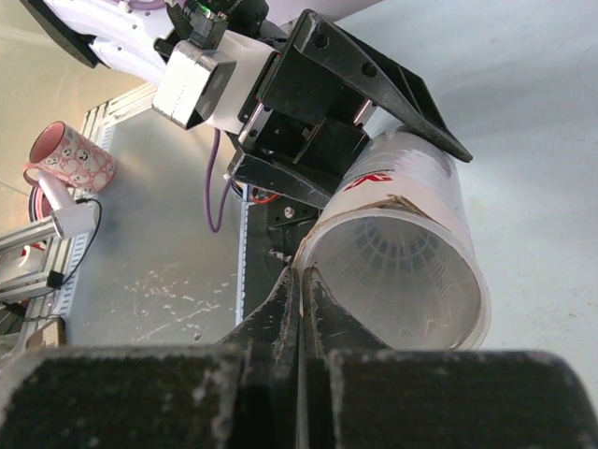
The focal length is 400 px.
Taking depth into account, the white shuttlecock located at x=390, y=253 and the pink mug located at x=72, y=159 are twenty-seven inches apart.
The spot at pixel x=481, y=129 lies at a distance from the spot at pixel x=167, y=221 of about nineteen inches.
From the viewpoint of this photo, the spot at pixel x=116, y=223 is twenty-eight inches away.
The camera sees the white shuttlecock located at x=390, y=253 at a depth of seven inches.
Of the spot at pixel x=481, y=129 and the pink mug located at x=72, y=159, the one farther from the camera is the pink mug located at x=72, y=159.
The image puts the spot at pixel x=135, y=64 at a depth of eighteen inches.
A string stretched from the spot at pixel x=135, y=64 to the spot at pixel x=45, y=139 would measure fourteen inches.
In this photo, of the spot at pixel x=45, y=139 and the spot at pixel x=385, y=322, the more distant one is the spot at pixel x=45, y=139.
